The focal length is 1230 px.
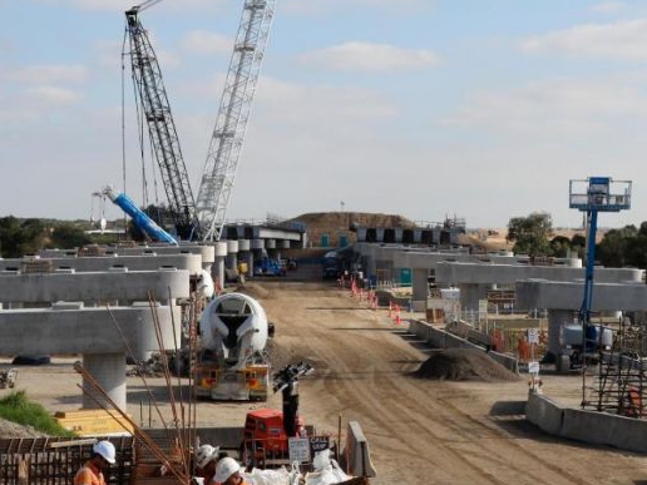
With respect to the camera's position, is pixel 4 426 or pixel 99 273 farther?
pixel 99 273

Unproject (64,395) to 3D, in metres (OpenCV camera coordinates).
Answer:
(-8.07, 4.78, 38.64)

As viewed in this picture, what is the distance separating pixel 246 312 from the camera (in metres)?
37.7

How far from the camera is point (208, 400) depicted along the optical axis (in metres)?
37.7

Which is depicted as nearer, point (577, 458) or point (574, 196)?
point (577, 458)

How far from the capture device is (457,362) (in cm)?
4373

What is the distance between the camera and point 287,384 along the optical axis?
25.7m

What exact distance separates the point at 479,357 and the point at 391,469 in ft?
60.8

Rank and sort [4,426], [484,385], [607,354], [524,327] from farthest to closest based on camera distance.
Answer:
[524,327], [484,385], [607,354], [4,426]

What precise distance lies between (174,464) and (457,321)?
47654 millimetres

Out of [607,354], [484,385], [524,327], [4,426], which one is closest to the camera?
[4,426]

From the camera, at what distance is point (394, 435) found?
3148 cm

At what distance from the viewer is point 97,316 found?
33.3 m

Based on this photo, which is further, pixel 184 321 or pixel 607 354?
pixel 184 321

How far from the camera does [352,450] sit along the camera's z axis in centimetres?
2443

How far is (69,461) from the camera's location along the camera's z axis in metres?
15.3

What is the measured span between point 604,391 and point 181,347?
1644 cm

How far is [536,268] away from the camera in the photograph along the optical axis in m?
59.1

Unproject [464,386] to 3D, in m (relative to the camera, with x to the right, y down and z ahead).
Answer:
(4.78, 4.89, 41.51)

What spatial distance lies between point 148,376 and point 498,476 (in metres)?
19.5

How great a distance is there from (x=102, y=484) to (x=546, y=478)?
14.4m

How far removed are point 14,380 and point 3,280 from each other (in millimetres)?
3817

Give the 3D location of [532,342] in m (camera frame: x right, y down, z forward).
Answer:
(7.96, 3.83, 46.63)
